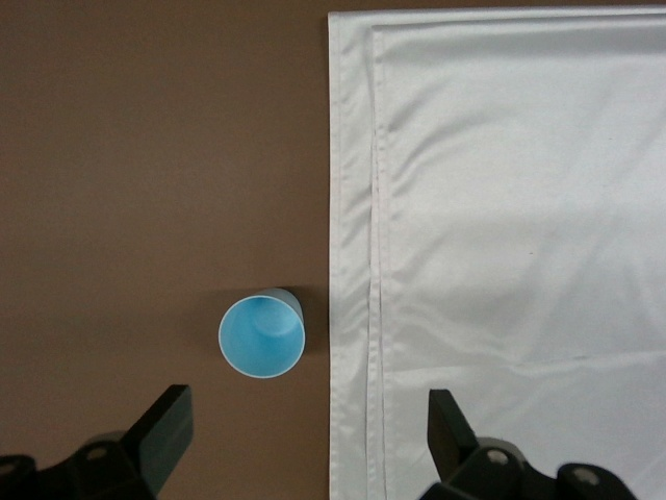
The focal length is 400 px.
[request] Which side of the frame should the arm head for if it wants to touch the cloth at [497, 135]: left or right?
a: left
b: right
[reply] b
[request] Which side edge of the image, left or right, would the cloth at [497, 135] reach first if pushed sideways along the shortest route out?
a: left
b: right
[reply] b
